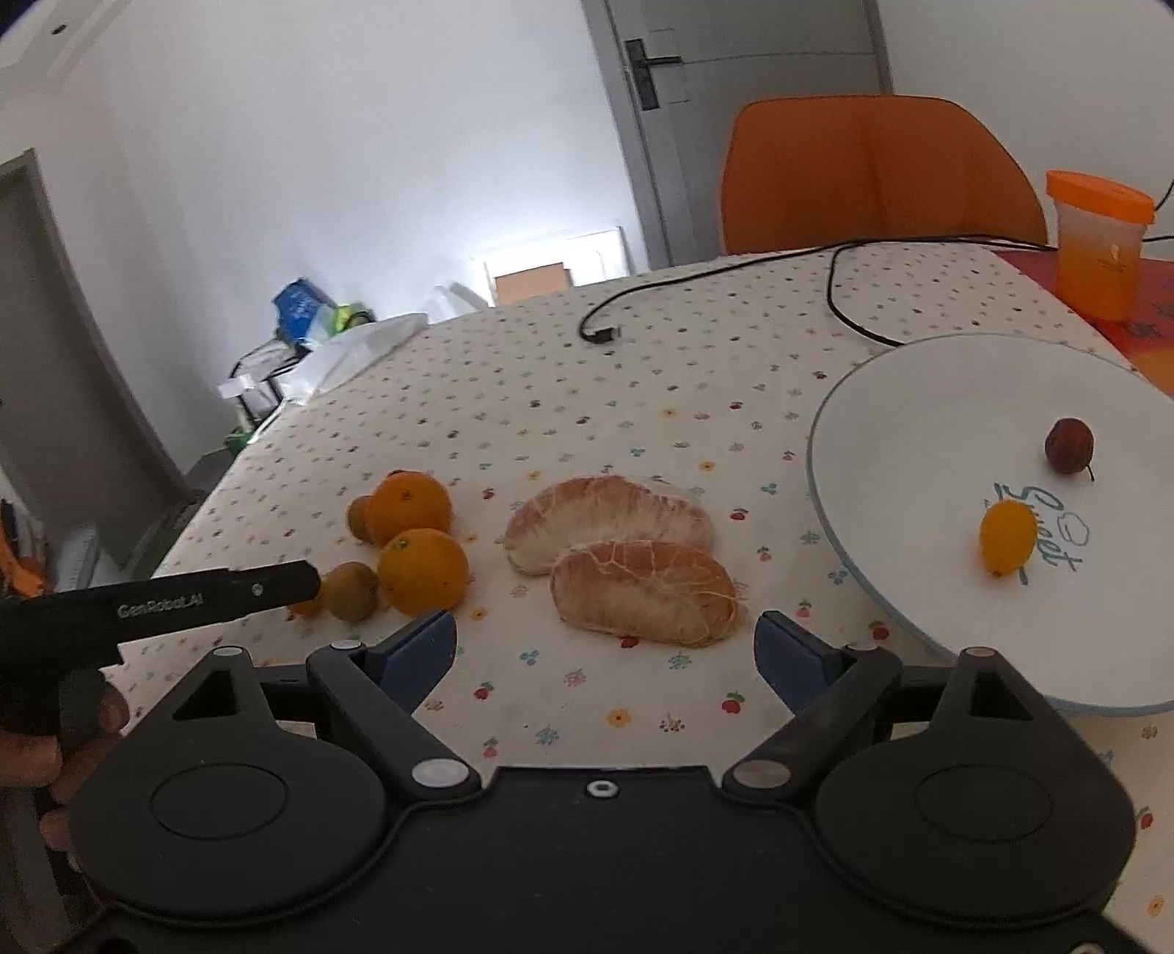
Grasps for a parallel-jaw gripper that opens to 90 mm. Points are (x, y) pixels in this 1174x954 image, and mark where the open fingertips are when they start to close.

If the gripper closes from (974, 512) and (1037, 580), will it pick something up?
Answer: Yes

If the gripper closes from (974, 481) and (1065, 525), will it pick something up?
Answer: No

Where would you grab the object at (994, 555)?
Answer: [[953, 524], [1052, 572]]

